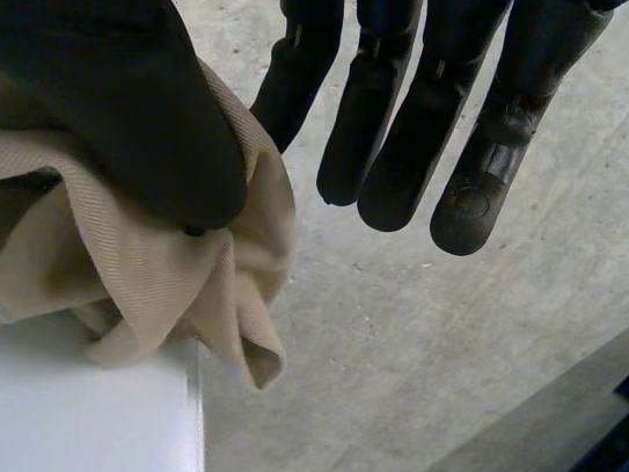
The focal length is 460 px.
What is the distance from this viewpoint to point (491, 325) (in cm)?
80.9

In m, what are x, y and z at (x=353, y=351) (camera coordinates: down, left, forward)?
(0.196, -0.067, 0.771)

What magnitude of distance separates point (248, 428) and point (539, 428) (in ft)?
2.214

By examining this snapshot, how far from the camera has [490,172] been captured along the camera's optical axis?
0.402 ft

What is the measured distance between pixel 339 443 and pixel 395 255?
0.444 m

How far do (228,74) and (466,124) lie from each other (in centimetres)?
30.9

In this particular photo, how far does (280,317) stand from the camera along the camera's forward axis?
699mm

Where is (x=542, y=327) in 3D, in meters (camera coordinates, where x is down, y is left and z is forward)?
(0.171, -0.427, 0.843)

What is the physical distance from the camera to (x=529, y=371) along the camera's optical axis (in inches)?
35.67

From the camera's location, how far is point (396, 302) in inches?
28.85

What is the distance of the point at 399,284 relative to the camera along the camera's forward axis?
2.346 ft

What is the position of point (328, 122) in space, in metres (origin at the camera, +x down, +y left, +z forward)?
(-0.139, -0.017, 0.559)

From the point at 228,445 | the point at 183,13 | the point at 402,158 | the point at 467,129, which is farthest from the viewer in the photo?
the point at 228,445

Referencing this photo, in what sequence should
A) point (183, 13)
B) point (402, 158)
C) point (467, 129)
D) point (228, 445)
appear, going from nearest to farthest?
point (402, 158) < point (183, 13) < point (467, 129) < point (228, 445)

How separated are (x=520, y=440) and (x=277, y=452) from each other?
1.881 feet

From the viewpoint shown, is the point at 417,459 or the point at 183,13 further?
the point at 417,459

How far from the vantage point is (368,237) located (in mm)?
657

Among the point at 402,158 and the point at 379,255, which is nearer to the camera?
the point at 402,158

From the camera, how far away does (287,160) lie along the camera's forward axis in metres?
0.572

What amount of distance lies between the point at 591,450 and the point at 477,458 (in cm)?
33.7

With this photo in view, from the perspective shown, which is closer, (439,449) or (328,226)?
(328,226)

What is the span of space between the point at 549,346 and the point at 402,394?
305mm

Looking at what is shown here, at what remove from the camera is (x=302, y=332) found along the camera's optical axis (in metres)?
0.724
